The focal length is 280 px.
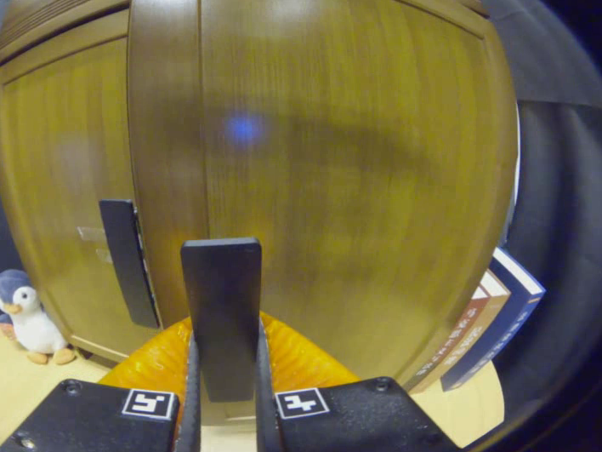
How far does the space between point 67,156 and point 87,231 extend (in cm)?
8.9

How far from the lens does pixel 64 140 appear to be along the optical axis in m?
0.165

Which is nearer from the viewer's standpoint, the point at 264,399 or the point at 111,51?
the point at 264,399

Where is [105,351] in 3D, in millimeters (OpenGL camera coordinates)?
(-283, -235, -300)

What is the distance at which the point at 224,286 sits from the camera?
0.346 feet

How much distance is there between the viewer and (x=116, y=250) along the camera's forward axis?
0.176 metres

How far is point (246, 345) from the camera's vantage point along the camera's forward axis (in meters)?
0.119

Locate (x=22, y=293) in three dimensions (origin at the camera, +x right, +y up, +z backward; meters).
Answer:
(-0.453, -0.147, -0.263)

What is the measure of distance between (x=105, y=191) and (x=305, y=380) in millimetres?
224

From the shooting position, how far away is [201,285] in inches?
4.03

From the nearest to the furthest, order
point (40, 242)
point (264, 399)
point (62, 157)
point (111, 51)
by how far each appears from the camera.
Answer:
1. point (264, 399)
2. point (111, 51)
3. point (62, 157)
4. point (40, 242)

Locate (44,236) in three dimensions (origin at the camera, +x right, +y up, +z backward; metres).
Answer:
(-0.289, -0.019, -0.209)

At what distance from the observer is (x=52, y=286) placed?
245 millimetres

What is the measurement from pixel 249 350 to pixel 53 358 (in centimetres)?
54.4

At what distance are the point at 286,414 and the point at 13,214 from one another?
15.09 inches

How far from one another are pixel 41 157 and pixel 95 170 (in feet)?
0.272

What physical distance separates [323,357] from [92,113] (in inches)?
9.97

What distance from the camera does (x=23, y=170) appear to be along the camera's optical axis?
172mm

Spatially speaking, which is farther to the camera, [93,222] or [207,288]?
[93,222]

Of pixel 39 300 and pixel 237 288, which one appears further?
pixel 39 300

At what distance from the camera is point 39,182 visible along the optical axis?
7.12 inches

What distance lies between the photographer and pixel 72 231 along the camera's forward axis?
207mm

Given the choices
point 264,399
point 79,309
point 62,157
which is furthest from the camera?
point 79,309
